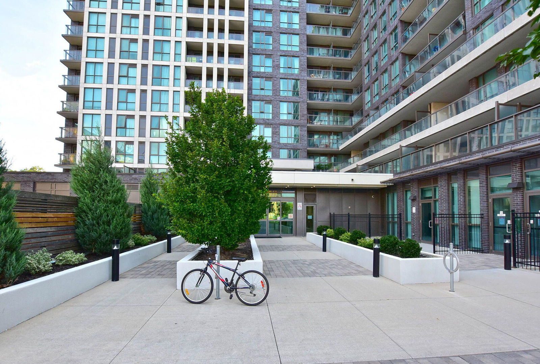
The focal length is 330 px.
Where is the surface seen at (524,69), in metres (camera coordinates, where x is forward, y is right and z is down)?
(13.33, 10.16, -4.48)

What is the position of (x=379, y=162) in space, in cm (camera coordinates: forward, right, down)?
(2922, 958, -171)

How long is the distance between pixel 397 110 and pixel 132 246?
66.7 ft

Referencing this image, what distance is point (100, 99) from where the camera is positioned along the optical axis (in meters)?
33.3

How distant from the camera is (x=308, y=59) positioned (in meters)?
39.0

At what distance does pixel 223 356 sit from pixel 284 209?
18693 millimetres

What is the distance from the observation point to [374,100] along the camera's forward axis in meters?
32.4

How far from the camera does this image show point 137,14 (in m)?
34.2

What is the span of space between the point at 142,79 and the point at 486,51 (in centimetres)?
2981

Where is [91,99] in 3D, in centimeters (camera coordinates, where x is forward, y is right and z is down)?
(3322, -1777, -819)

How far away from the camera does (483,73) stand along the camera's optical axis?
17469 millimetres

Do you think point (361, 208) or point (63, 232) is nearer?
point (63, 232)

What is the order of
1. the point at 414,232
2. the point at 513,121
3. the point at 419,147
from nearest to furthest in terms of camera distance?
the point at 513,121
the point at 414,232
the point at 419,147

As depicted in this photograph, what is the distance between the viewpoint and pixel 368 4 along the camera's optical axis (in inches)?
1340

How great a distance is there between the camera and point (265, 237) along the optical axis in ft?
70.9

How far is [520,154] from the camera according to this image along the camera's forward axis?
454 inches

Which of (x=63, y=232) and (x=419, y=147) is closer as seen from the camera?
(x=63, y=232)

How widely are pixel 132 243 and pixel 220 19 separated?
3095cm

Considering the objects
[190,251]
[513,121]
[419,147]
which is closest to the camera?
[513,121]

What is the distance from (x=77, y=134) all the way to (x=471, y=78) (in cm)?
3327

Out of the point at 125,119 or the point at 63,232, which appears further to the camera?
the point at 125,119

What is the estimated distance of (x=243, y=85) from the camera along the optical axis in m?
35.0

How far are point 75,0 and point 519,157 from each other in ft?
136
